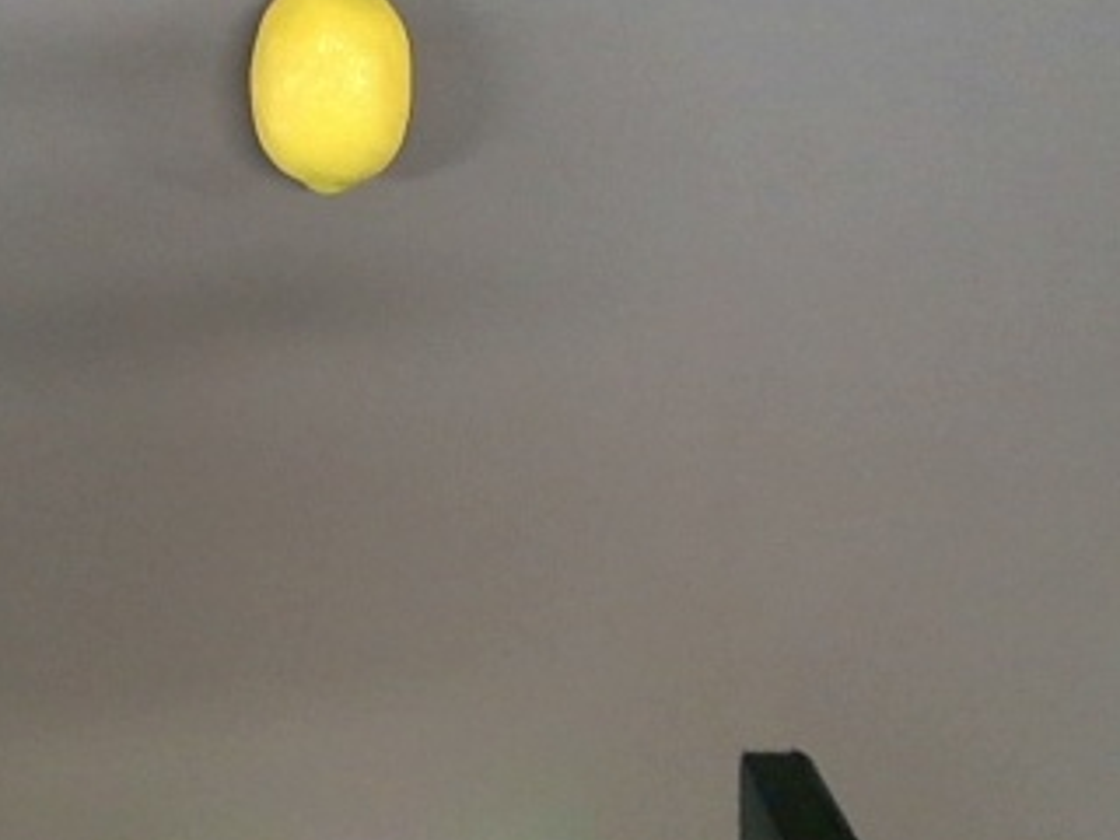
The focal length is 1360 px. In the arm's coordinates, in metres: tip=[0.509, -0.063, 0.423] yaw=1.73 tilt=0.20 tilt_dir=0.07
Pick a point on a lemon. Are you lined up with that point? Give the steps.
Lemon: at (330, 68)
Going straight down, the gripper lands at: (414, 111)
Gap right in the picture ≈ -0.029 m
Gap up in the picture ≈ 0.029 m
Picture right, in the arm's axes = (cos(yaw), sin(yaw)) = (cos(1.73), sin(1.73)) = (-0.159, 0.987)
Picture up, in the arm's axes = (-sin(yaw), cos(yaw)) = (-0.987, -0.159)
Move = gap right × picture right + gap up × picture up = -0.029 × (-0.159, 0.987) + 0.029 × (-0.987, -0.159) = (-0.024, -0.033) m
Target = tip + move = (0.509, -0.063) + (-0.024, -0.033) = (0.485, -0.096) m
Length of the move = √((-0.024)² + (-0.033)²) = 0.041 m
Lined up (within 0.02 m)? 0.041 ≥ 0.02, so no
